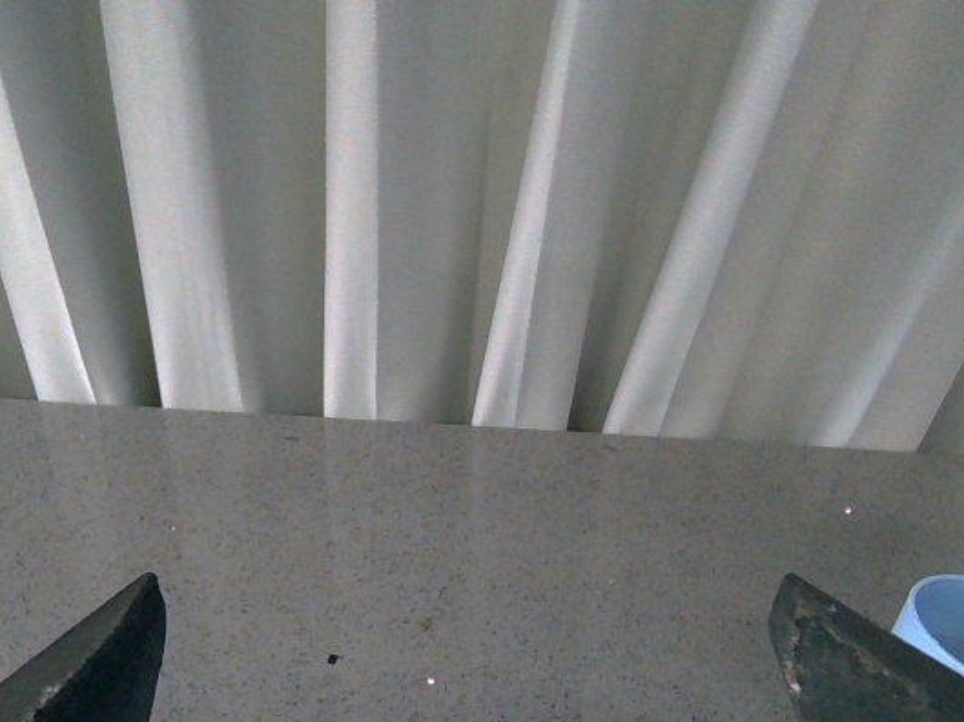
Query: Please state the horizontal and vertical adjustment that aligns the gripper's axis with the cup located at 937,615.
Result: right: 26.3 cm, down: 18.3 cm
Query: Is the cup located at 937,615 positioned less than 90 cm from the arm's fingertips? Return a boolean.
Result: true
